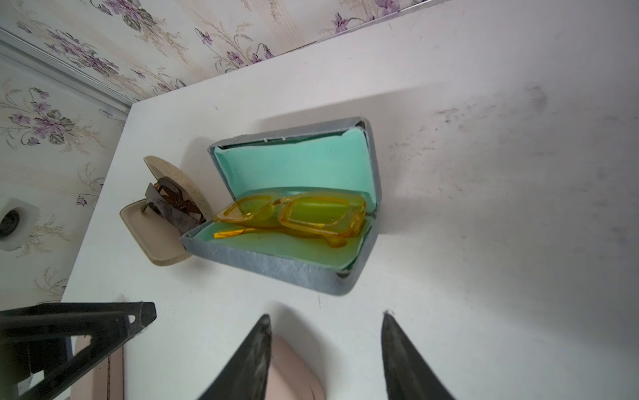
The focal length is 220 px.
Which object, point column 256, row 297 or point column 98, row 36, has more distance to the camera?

Point column 98, row 36.

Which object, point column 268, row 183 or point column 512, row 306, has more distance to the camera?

Point column 268, row 183.

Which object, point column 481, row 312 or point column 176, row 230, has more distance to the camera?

Point column 176, row 230.

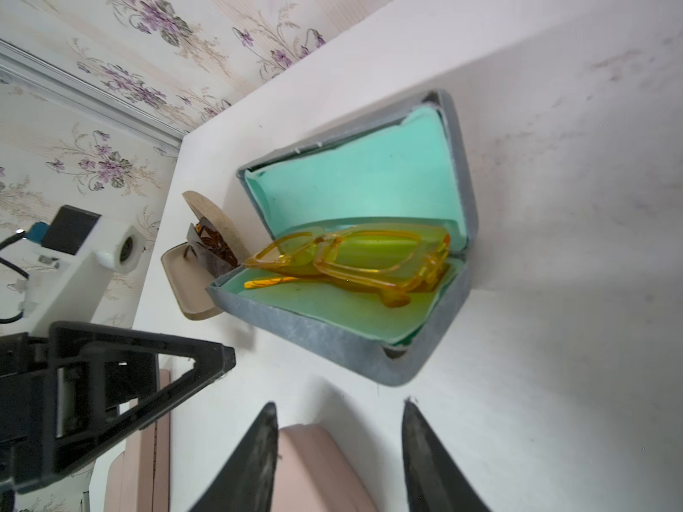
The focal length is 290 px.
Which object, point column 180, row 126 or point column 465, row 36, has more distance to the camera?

Point column 180, row 126.

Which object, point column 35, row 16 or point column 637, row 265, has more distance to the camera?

Point column 35, row 16.

